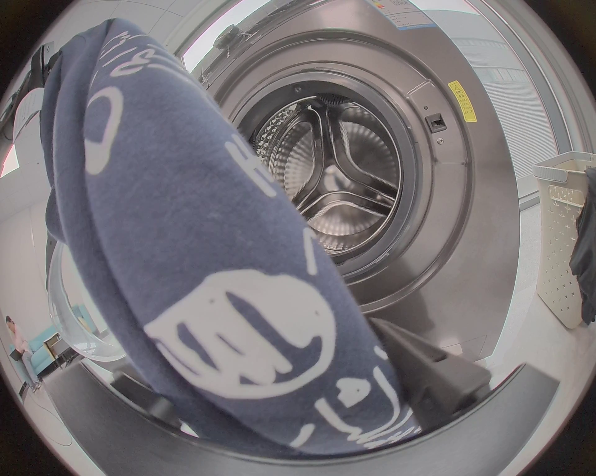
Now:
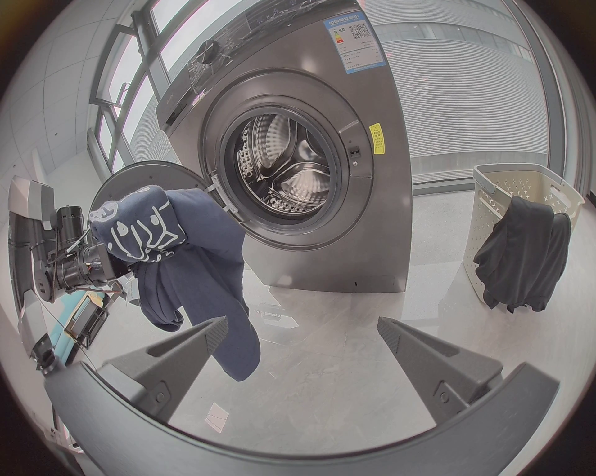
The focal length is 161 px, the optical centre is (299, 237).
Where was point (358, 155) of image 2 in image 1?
[443, 126]
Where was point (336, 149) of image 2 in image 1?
[408, 121]
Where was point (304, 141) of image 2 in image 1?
[331, 167]
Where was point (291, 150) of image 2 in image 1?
[316, 179]
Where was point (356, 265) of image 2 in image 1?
[437, 328]
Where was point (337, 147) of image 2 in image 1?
[409, 118]
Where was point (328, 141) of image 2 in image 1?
[396, 107]
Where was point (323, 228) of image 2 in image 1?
[390, 269]
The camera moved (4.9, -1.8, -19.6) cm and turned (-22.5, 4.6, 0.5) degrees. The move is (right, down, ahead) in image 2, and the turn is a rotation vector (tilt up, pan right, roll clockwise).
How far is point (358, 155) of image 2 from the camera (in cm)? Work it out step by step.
Match in image 1: (443, 126)
Lens distortion: too large to triangulate
Estimated depth ≈ 27.4 cm
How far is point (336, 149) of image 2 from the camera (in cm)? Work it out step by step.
Match in image 1: (408, 121)
Lens distortion: too large to triangulate
Estimated depth ≈ 28.3 cm
